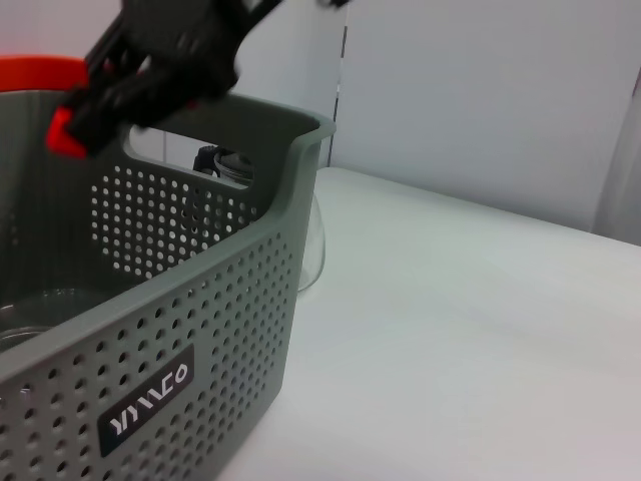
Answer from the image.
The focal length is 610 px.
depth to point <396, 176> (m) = 0.932
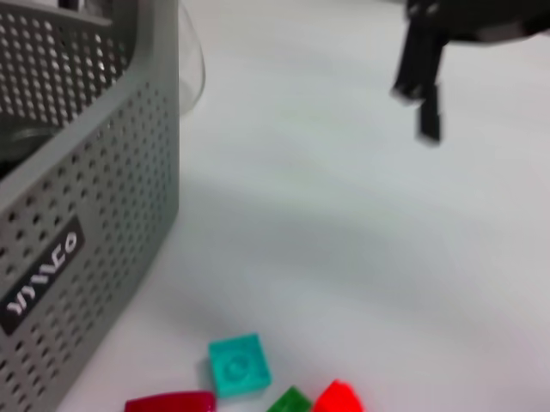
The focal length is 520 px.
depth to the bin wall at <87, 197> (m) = 0.251
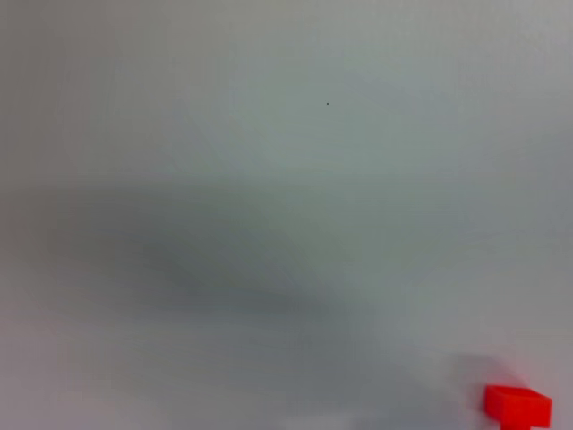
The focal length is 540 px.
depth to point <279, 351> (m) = 0.189
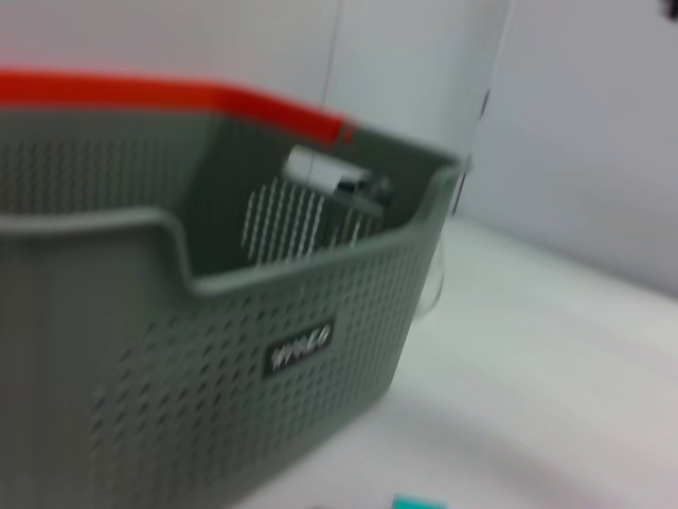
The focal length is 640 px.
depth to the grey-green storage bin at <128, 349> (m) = 0.254
